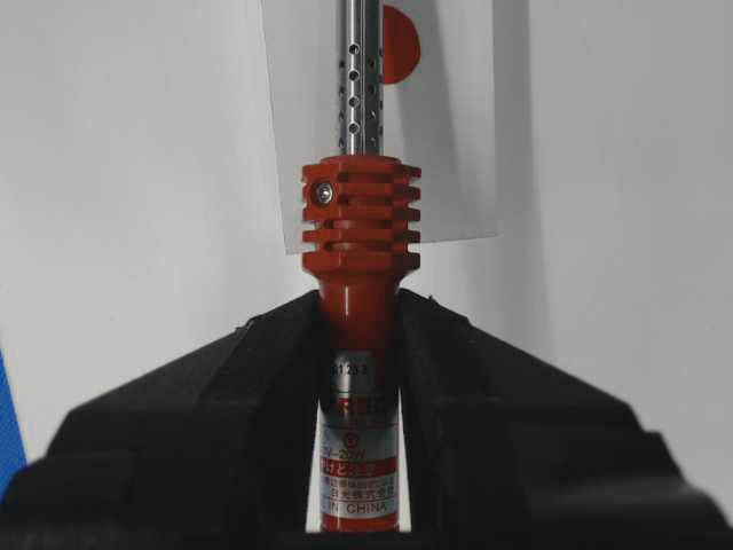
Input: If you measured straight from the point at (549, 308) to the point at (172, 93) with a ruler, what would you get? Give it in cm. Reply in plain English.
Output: Roughly 11.8 cm in a straight line.
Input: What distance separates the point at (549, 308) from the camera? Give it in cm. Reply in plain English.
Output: The depth is 21.2 cm.
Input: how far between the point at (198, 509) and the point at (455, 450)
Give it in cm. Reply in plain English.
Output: approx 2.6 cm
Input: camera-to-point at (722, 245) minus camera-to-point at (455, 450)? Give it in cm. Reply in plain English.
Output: Looks like 13.5 cm.
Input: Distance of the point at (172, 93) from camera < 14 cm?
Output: No
